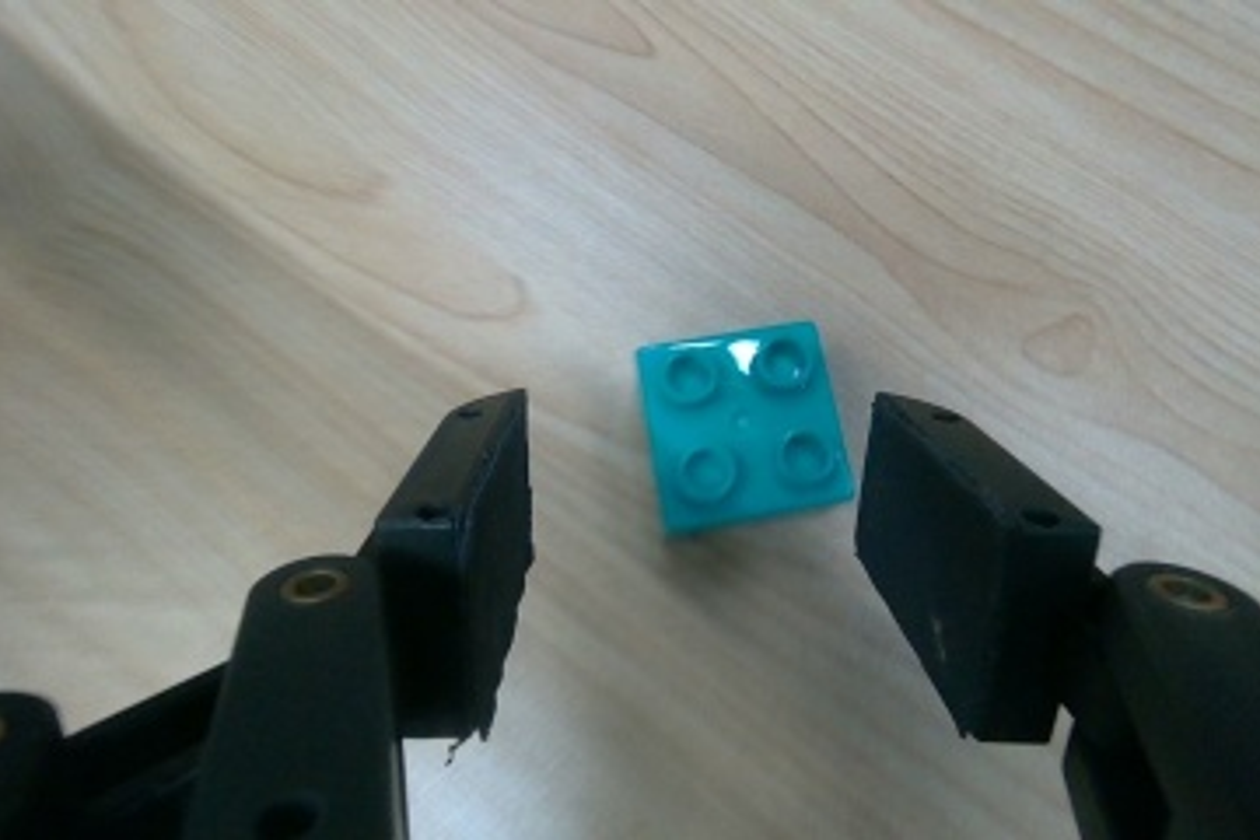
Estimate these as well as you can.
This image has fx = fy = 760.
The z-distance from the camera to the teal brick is 5.3 inches.
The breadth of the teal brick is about 1.3 inches.
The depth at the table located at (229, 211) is 6.3 inches.
